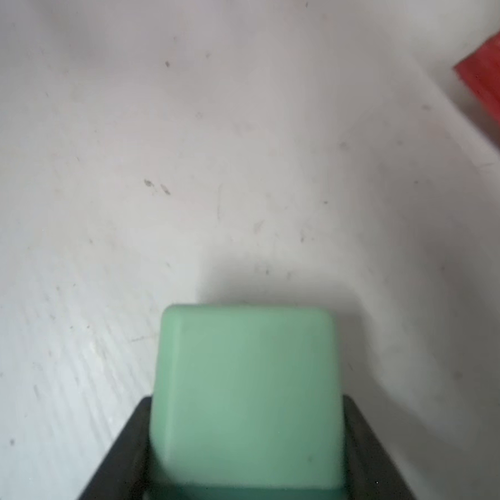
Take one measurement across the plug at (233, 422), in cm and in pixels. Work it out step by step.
Actual size ≈ 4.0 cm
Edges: (150, 422), (344, 422)
Apparent size = 344 - 150 = 194 px
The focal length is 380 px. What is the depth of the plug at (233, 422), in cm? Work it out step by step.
Depth = focal length × actual size / apparent size = 380 × 4.0 / 194 = 7.8 cm
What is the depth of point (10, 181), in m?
0.128
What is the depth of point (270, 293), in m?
0.116
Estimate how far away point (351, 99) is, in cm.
13.3
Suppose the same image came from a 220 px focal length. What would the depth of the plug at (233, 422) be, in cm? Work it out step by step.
Depth = focal length × actual size / apparent size = 220 × 4.0 / 194 = 4.5 cm
